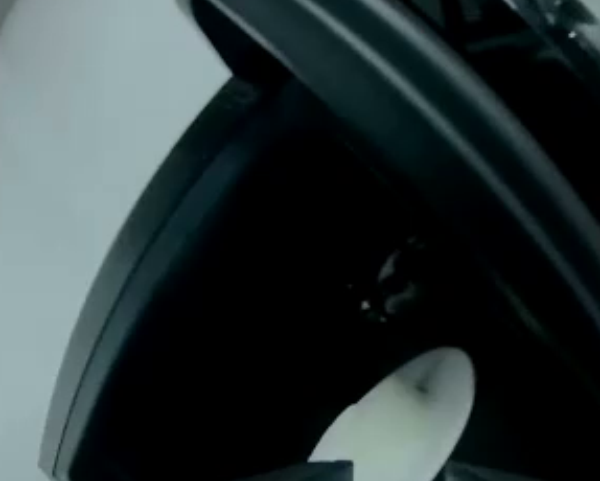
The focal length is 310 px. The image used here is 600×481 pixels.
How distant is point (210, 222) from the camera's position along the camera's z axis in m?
0.13

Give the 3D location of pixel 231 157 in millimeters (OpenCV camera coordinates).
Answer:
(-26, -30, 122)

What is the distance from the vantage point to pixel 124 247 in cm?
14.1

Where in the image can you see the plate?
(404, 421)

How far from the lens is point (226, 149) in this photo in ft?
0.40

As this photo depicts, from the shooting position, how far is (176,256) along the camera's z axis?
0.439 feet

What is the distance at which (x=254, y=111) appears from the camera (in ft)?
0.39

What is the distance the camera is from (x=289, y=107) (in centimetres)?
11.4

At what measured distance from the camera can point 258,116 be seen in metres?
0.12

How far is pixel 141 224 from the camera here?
13.7cm
